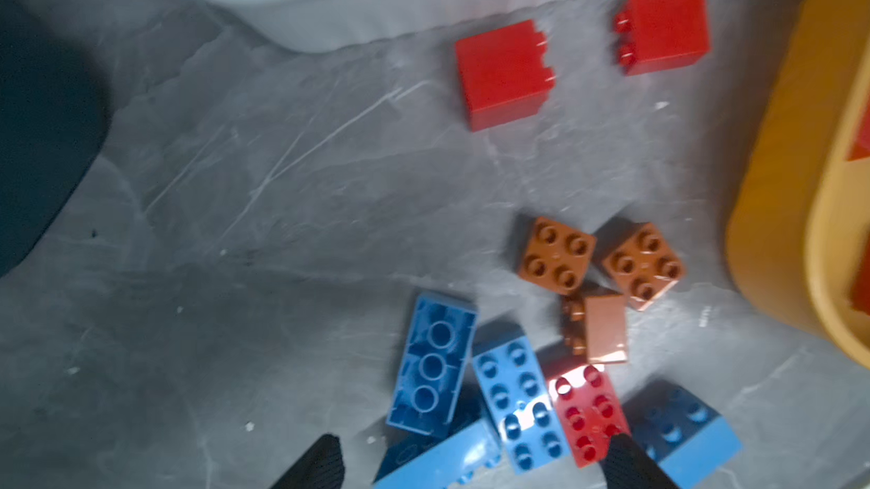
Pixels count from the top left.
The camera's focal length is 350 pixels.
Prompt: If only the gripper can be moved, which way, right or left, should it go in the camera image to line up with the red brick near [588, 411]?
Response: right

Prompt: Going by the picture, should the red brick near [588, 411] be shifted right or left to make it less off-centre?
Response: left

